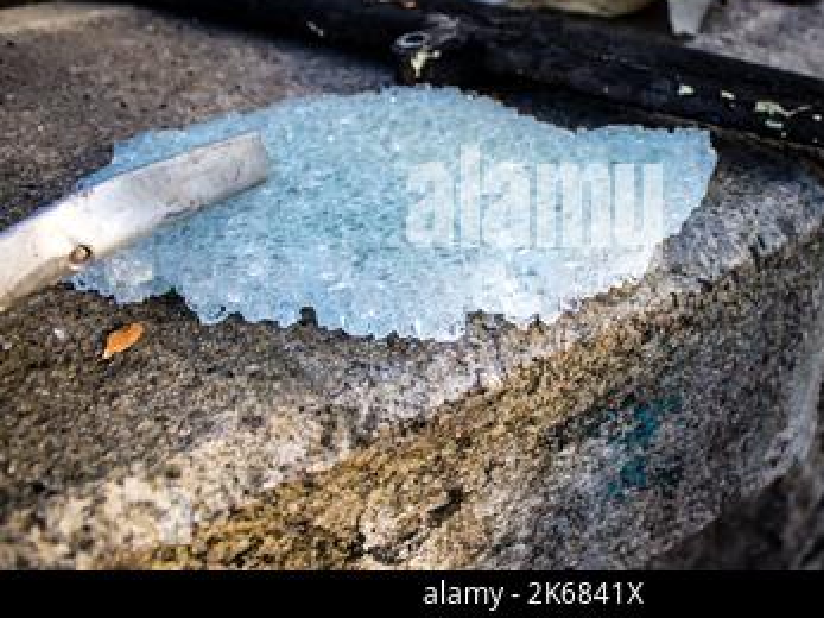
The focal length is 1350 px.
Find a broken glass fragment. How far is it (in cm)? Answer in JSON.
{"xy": [412, 212], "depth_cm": 65.7}
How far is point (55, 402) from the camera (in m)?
0.57
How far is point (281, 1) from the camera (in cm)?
83.4
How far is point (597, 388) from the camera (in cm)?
62.4
